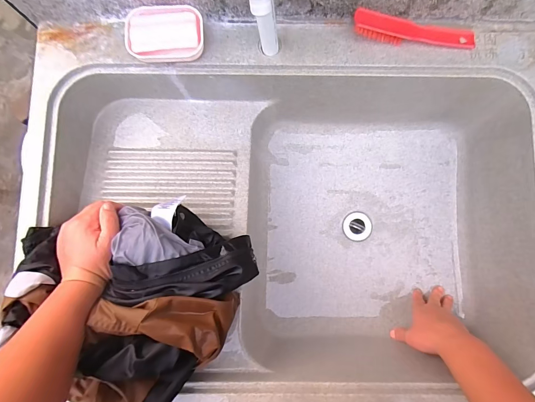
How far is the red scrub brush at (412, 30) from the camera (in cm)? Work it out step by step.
Edge pixels: (353, 21), (475, 46)
True size parallel to the image plane ≈ 18.5 cm
Size in the image = √((475 − 353)² + (46 − 21)²) = 125 px
Focal length ≈ 290 px
Depth = focal length × true size ÷ size in the image = 290 × 18.5 ÷ 125 = 42.9 cm
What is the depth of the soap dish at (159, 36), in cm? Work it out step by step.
Edge pixels: (124, 33), (203, 33)
True size parallel to the image plane ≈ 11.6 cm
Size in the image = 203 − 124 = 79 px
Depth = focal length × true size ÷ size in the image = 290 × 11.6 ÷ 79 = 42.6 cm
